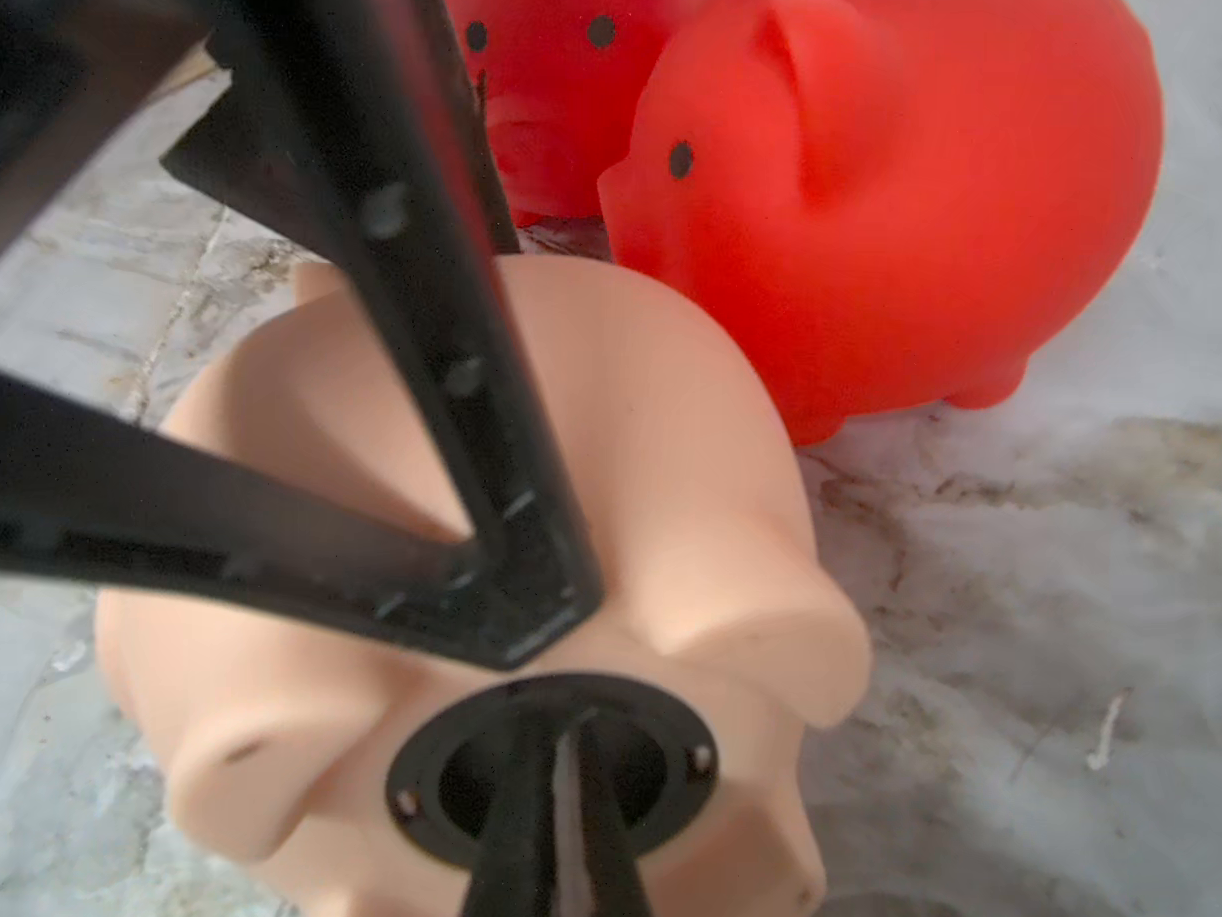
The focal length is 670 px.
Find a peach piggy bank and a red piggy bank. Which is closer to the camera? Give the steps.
Peach piggy bank: pixel (283, 714), depth ≈ 6.9 cm
Red piggy bank: pixel (883, 177), depth ≈ 11.9 cm
Depths: 6.9 < 11.9
Closer: peach piggy bank
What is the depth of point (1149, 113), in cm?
13.0
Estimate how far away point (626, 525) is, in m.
0.076
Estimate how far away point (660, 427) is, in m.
0.086
